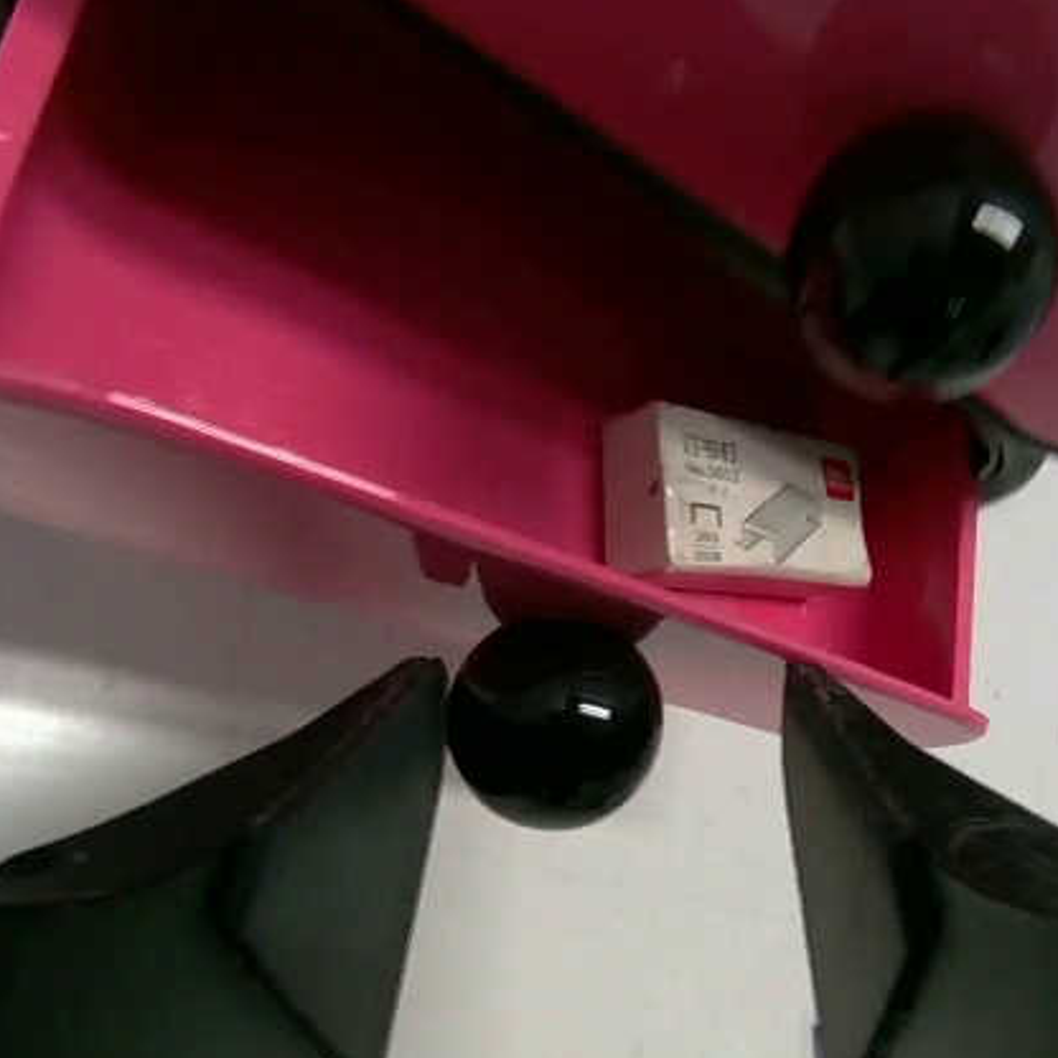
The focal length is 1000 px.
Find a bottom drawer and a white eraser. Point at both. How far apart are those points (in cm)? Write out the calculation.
Bottom drawer: at (232, 334), depth ≈ 14.3 cm
White eraser: at (736, 494), depth ≈ 18.0 cm
Gap in the image plane ≈ 7.8 cm
Depth gap = 18.0 − 14.3 = 3.7 cm
Distance = √(gap in the image plane² + depth gap²) = √(7.8² + 3.7²) = 8.6 cm
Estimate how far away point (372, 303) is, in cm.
15.9
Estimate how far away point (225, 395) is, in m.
0.141
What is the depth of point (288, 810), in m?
0.089
